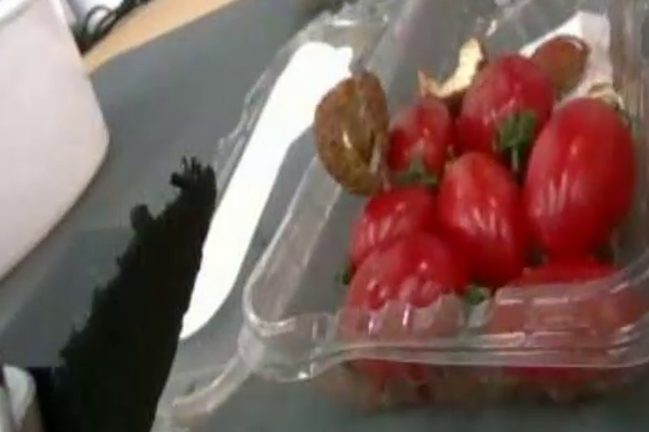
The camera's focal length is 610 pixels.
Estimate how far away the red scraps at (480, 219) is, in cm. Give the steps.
True size ~ 2.2 cm
Endpoints: (437, 225), (524, 214)
Size in the image = sqrt((524 - 437)**2 + (225 - 214)**2) = 88 px
Depth = focal length * true size / size in the image = 610 * 2.2 / 88 = 15.2 cm
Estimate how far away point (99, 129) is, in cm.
40.8
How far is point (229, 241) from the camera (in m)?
0.248
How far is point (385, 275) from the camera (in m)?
0.149
